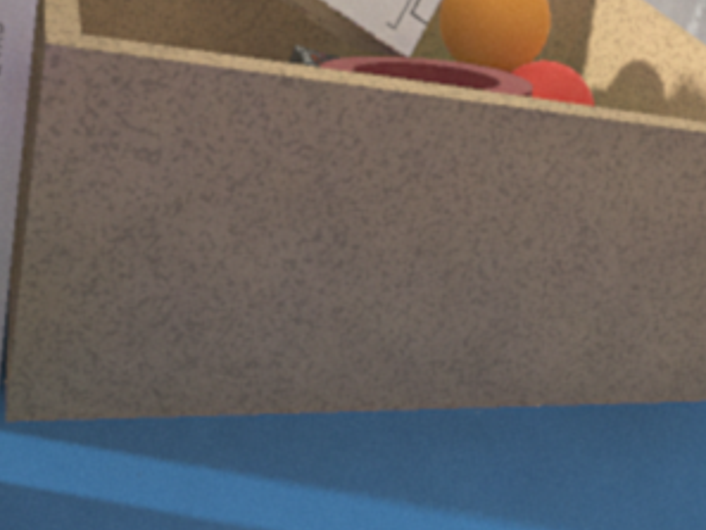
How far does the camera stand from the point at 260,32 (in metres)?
0.587

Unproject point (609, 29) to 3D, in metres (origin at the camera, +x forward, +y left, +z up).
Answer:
(0.617, -0.178, 0.163)

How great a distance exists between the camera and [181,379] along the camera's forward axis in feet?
1.342

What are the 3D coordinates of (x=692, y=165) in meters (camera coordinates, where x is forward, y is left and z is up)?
(0.418, -0.159, 0.046)

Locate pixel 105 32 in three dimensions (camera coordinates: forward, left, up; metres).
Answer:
(0.561, 0.149, 0.141)

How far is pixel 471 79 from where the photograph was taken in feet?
1.602

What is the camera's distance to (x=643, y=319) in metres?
0.474

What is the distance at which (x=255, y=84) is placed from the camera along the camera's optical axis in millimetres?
333

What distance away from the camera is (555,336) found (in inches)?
18.19

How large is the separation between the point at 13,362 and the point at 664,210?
0.295 m

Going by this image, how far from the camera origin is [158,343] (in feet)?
1.291

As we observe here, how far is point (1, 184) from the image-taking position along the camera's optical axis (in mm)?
348

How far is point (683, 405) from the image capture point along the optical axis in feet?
1.724
